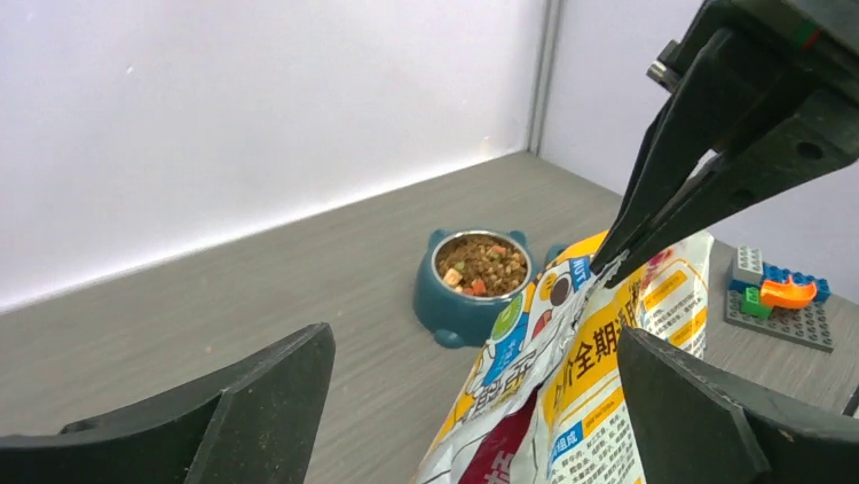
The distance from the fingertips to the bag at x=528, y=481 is 118 mm.
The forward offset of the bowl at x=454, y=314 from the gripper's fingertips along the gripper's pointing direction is 244 mm.
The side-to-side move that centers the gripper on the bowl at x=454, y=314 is 29 mm left.
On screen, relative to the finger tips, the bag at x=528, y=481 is lower.
